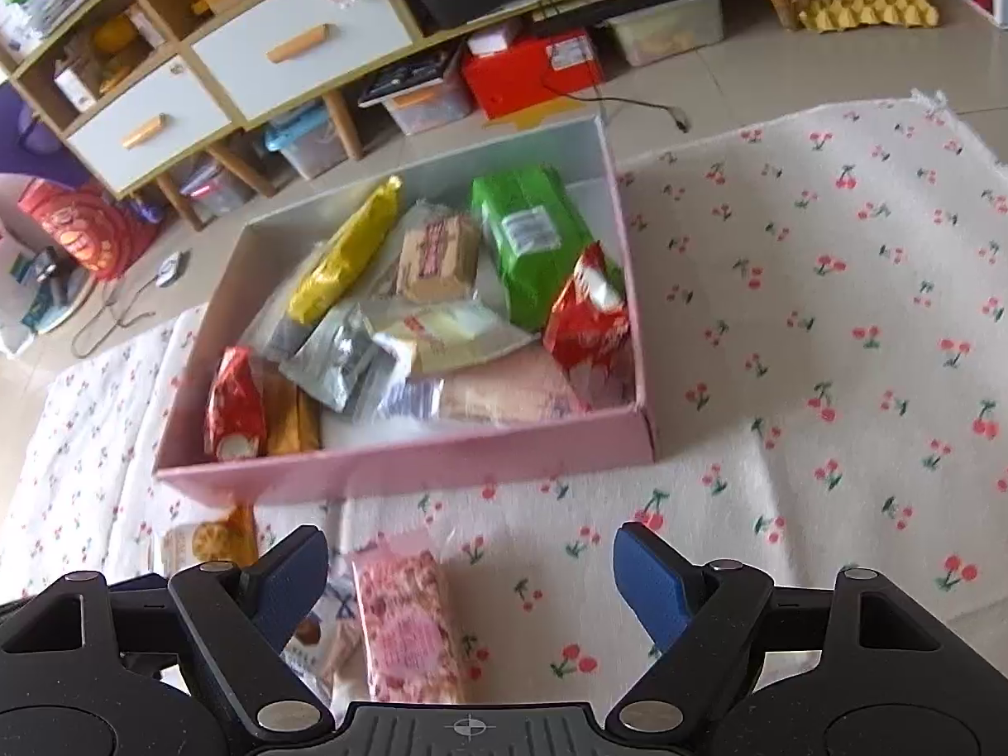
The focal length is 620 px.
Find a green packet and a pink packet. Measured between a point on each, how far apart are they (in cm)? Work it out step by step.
Green packet: at (536, 232), depth ≈ 27.6 cm
Pink packet: at (398, 576), depth ≈ 23.5 cm
Difference across the image ≈ 15.6 cm
Depth difference = 27.6 − 23.5 = 4.1 cm
Distance = √(difference across the image² + depth difference²) = √(15.6² + 4.1²) = 16.1 cm
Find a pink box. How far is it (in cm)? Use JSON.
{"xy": [394, 456], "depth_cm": 24.9}
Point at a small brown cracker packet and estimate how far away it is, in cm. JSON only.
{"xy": [439, 255], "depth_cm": 29.6}
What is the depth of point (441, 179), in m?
0.357
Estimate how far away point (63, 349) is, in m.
1.352
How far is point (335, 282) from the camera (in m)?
0.310
